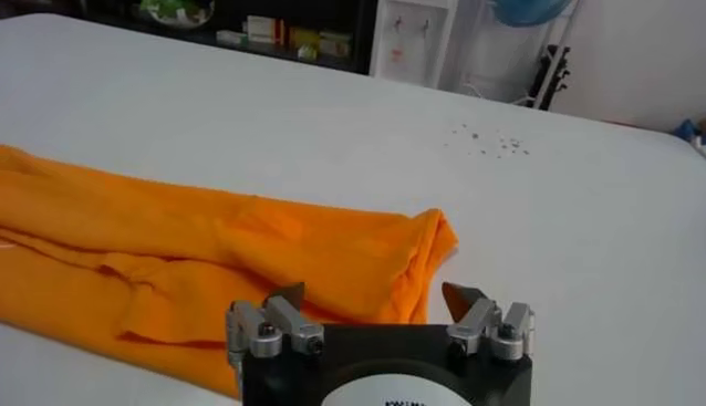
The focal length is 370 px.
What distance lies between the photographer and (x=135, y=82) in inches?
21.23

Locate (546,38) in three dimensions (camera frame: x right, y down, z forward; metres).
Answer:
(0.865, -0.737, 1.626)

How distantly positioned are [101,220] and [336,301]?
21.0cm

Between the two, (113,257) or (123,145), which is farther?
(123,145)

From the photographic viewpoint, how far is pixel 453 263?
0.319 metres

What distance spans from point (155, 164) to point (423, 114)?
366 millimetres

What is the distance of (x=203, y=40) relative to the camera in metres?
1.742

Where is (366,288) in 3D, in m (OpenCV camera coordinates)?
(0.011, 0.064, 0.277)

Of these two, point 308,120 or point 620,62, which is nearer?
point 308,120

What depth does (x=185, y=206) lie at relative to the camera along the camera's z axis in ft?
1.099

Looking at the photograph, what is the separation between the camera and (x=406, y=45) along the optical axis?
1481 millimetres

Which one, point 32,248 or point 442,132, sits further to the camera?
point 442,132

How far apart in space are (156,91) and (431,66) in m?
1.219

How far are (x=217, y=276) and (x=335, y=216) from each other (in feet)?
0.374

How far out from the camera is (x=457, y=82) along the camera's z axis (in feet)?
6.002

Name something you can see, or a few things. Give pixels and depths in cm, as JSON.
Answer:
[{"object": "folded shirt", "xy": [199, 253], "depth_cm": 29.4}]

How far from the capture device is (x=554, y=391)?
9.36 inches

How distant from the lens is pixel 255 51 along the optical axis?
5.640 ft
